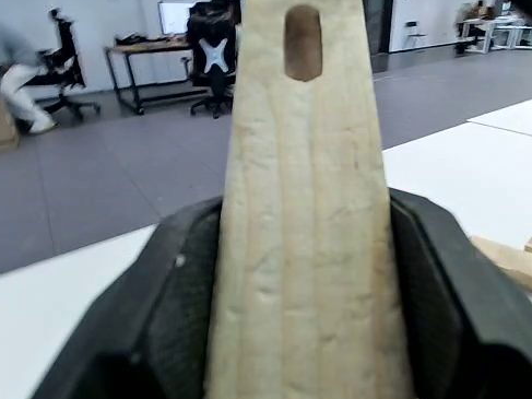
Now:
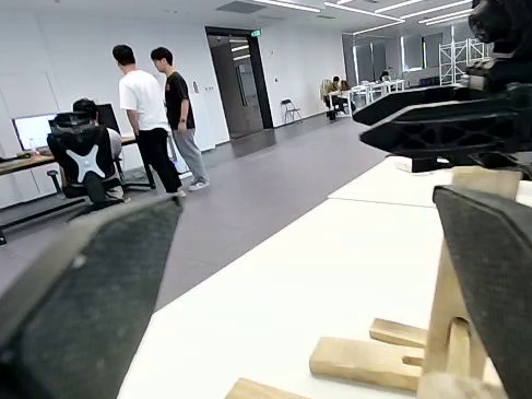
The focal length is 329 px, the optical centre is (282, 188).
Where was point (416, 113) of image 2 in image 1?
moved
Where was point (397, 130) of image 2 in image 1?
moved
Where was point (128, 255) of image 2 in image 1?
on the gripper
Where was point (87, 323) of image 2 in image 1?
on the gripper
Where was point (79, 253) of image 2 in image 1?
on the gripper
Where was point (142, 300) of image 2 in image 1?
on the gripper
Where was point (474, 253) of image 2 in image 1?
on the gripper
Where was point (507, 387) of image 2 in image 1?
on the gripper
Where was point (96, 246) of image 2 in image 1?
on the gripper
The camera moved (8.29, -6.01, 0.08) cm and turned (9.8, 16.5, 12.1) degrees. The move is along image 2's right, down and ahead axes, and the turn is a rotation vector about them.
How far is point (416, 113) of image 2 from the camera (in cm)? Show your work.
In image 1: it moved, so can't triangulate
Estimated depth ≈ 17.8 cm
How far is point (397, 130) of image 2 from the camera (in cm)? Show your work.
In image 1: it moved, so can't triangulate
Estimated depth ≈ 18.2 cm
